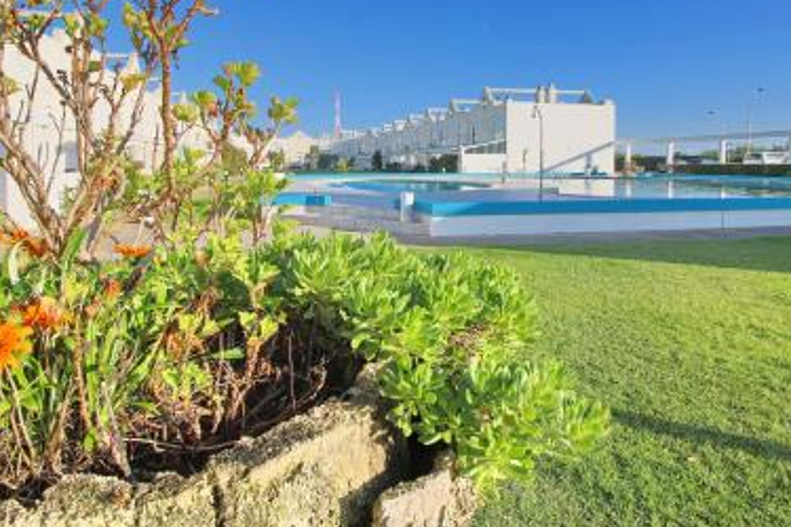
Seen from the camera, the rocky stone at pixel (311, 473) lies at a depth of 26 inches.
